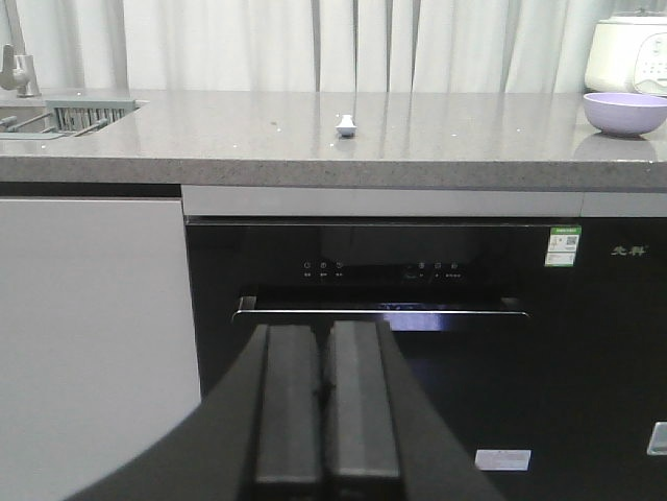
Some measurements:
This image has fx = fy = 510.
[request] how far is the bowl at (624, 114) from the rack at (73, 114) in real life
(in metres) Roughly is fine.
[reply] approx 1.10m
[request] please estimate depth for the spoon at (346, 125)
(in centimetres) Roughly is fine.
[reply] Roughly 85cm from the viewpoint.
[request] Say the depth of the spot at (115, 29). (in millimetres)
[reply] Close to 1314mm.
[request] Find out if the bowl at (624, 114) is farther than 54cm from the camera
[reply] yes
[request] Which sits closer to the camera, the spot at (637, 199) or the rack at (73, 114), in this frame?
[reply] The spot at (637, 199) sits closer.
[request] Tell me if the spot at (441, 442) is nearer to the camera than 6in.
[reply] yes
